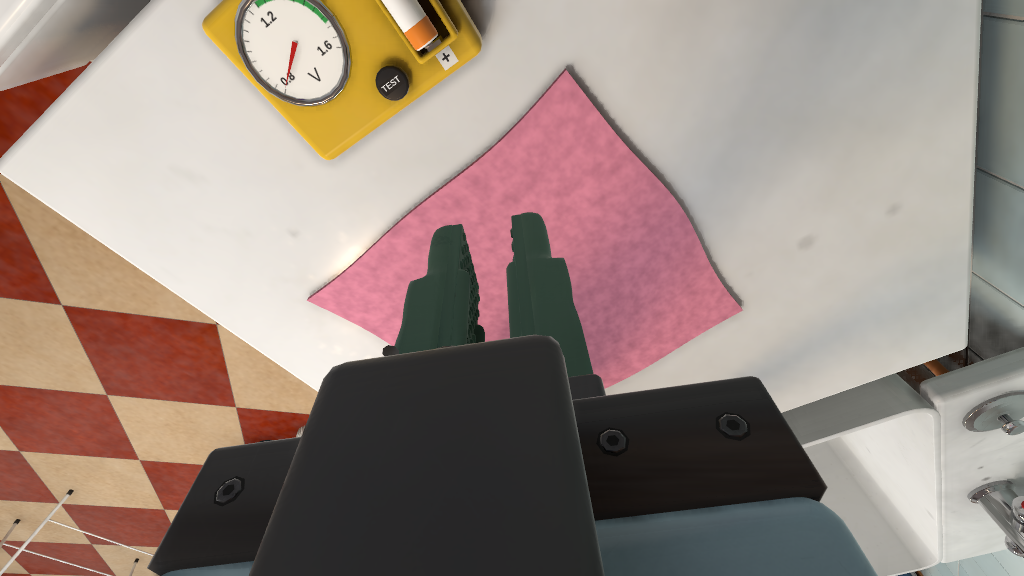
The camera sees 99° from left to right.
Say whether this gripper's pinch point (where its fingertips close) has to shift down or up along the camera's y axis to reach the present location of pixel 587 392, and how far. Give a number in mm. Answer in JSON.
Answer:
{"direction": "down", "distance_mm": 32}

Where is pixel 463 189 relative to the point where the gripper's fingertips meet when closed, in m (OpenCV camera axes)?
(-0.027, -0.056, 0.151)

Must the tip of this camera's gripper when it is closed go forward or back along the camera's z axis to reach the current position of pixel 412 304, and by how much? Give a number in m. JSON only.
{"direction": "back", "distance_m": 0.040}

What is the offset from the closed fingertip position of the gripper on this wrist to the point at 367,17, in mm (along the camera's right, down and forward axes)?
(-68, -126, 70)

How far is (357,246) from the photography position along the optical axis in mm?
339

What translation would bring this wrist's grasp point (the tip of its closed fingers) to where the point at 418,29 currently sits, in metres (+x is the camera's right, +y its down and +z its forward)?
(-0.039, -0.113, 0.057)

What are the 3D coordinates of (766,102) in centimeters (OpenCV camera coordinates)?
(16.4, -12.0, 28.6)

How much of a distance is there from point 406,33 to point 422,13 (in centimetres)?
1.2

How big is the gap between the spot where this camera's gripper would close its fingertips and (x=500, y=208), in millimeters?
167

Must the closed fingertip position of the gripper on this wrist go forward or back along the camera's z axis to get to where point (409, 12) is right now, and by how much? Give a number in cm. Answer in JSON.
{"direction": "forward", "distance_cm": 5.3}

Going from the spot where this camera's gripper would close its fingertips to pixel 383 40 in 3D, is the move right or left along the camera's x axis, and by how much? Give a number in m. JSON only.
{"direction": "left", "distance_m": 0.061}

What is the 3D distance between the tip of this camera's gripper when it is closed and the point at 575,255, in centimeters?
19.9

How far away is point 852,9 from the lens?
25.6 centimetres

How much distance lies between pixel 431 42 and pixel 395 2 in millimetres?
23

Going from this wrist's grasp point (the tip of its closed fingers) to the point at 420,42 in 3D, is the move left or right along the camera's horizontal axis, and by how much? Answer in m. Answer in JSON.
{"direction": "left", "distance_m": 0.039}

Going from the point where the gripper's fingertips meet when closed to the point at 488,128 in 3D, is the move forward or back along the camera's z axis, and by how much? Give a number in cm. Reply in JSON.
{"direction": "forward", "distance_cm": 13.1}

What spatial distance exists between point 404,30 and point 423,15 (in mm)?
12

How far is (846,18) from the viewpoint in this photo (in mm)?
259

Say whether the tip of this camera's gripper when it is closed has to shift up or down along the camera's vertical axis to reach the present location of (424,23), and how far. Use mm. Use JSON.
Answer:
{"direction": "up", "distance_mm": 116}

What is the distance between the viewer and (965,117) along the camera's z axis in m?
0.298
